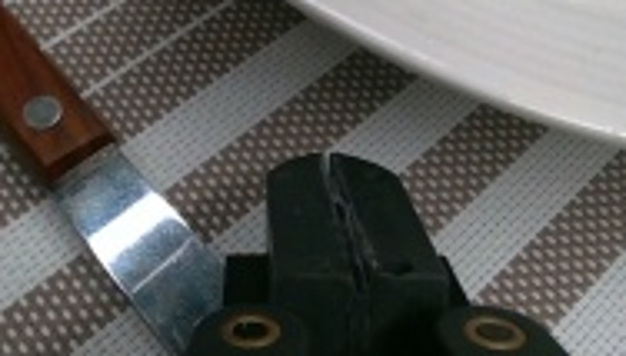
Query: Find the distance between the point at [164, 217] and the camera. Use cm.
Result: 11.0
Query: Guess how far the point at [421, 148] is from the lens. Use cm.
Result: 12.6
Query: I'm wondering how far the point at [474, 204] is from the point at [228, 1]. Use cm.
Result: 5.8
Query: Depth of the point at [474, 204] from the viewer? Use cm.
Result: 12.3
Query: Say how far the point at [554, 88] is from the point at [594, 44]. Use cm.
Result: 1.4
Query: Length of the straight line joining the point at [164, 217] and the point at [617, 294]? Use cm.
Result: 7.3
